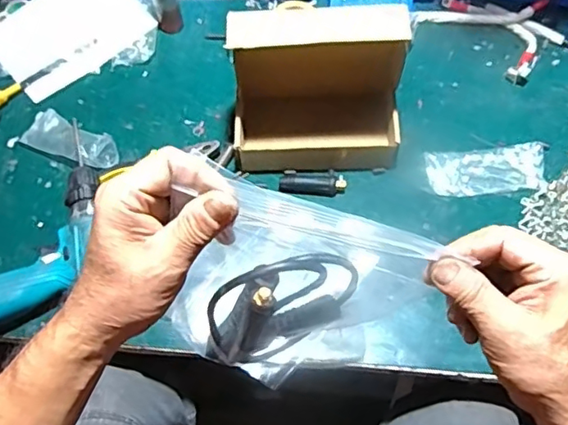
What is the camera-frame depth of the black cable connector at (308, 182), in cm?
71.4
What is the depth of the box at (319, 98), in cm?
68.6
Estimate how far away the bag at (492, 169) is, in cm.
70.9
